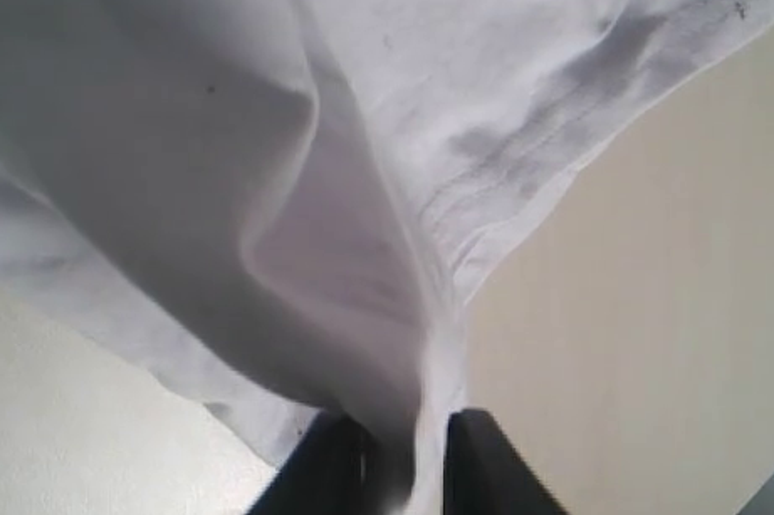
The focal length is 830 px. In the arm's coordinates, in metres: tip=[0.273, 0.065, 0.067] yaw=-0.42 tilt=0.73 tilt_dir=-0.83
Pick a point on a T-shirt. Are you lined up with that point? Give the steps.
T-shirt: at (371, 123)
Going straight down, the gripper lands at: (178, 240)
Offset right in the image ≈ 0.056 m
Offset up in the image ≈ 0.004 m
Image right, in the arm's axes = (cos(yaw), sin(yaw)) = (cos(-0.42), sin(-0.42)) = (0.913, -0.408)
Image up, in the arm's axes = (-sin(yaw), cos(yaw)) = (0.408, 0.913)
Move = offset right × image right + offset up × image up = 0.056 × (0.913, -0.408) + 0.004 × (0.408, 0.913) = (0.053, -0.019) m
Goal = tip + move = (0.273, 0.065) + (0.053, -0.019) = (0.326, 0.046) m
Distance to move = √(0.053² + (-0.019)²) = 0.056 m
Lined up (within 0.02 m)? 0.056 ≥ 0.02, so no
